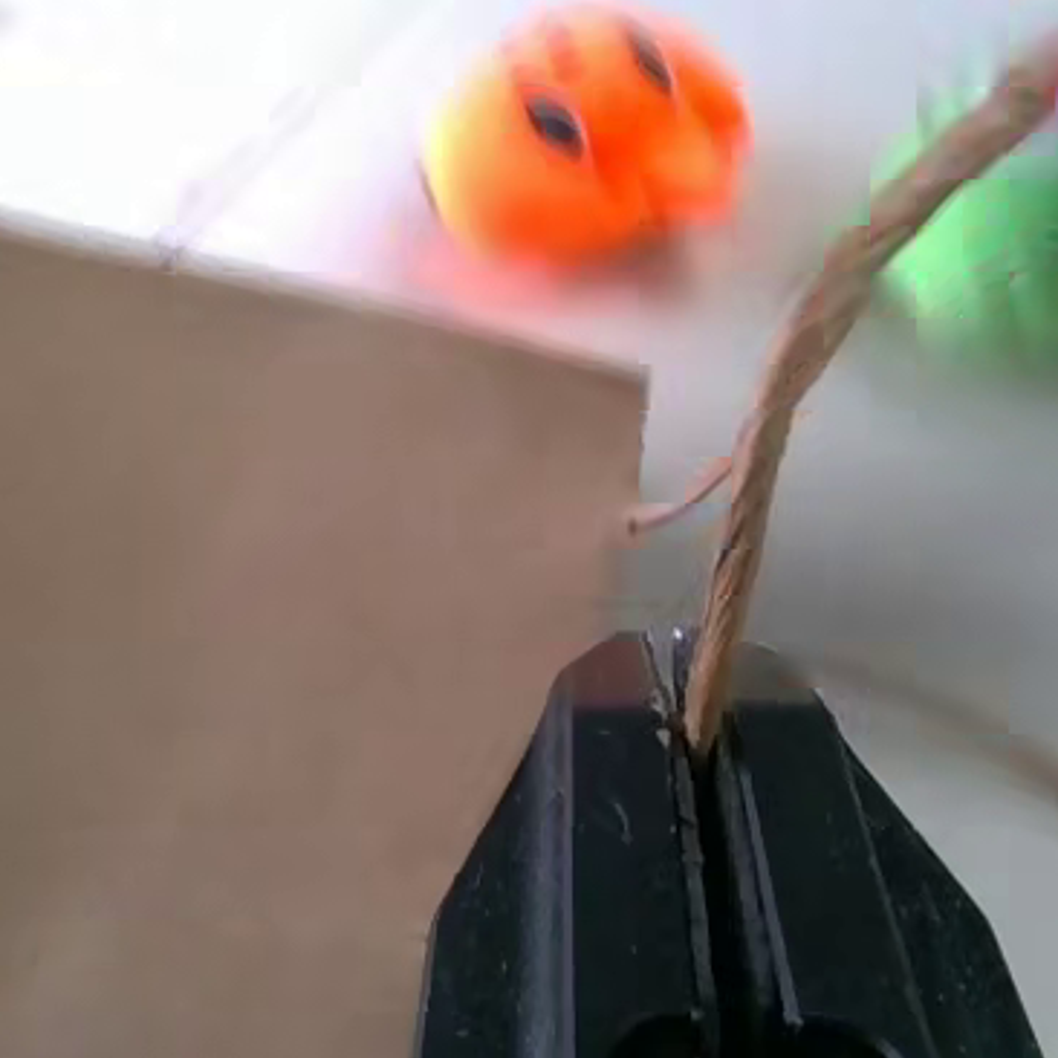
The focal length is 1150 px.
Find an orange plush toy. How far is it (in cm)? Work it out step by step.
Location: (594, 134)
Endpoints: (427, 185), (735, 83)
Span in the image = sqrt((735 - 427)**2 + (185 - 83)**2) = 324 px
Actual span ~ 8.5 cm
Depth = focal length * actual span / span in the image = 1150 * 8.5 / 324 = 30.2 cm
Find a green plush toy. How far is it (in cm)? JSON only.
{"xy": [1030, 270], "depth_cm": 24.1}
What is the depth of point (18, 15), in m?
0.50
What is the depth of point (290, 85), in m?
0.42
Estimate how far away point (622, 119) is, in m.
0.28
